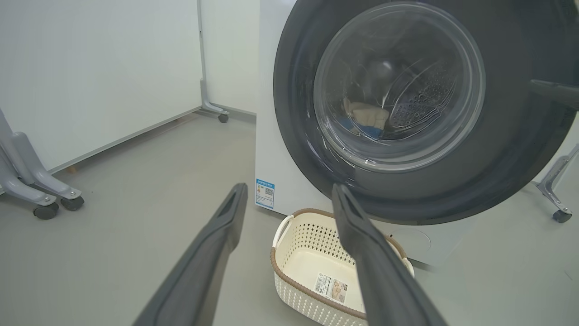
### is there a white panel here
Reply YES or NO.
YES

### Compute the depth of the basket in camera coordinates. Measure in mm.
643 mm

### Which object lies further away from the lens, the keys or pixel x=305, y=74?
No keys in view

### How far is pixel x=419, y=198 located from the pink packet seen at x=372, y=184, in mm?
No pink packet in this image

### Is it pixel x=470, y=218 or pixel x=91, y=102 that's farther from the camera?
Pixel x=91, y=102

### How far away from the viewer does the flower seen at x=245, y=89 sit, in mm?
Not in this picture

